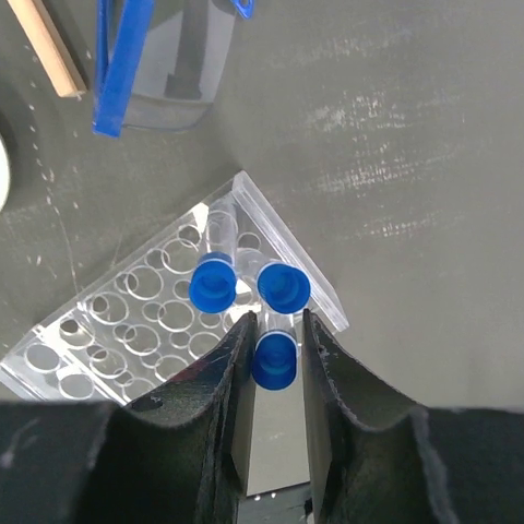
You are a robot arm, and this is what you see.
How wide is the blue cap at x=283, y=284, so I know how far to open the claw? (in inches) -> About 0.6 inches.
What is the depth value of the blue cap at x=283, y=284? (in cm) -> About 11.7 centimeters.
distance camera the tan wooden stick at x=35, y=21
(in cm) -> About 15.1 centimeters.
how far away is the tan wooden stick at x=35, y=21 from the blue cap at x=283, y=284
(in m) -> About 0.133 meters.
